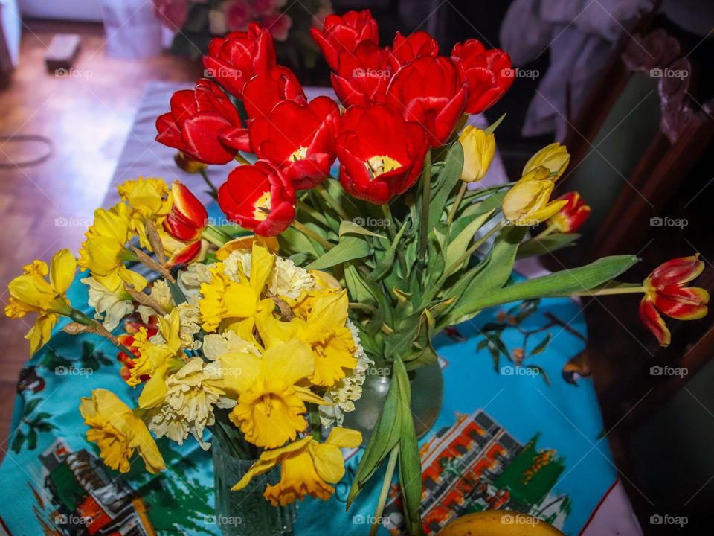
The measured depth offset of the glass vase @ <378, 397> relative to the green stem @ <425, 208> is 0.139m.
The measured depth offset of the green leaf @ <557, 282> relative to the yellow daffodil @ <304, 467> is 0.096m.
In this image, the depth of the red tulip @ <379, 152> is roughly 0.571m.
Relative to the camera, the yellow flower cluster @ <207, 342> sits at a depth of 0.551m.
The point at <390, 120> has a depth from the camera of 0.554m.
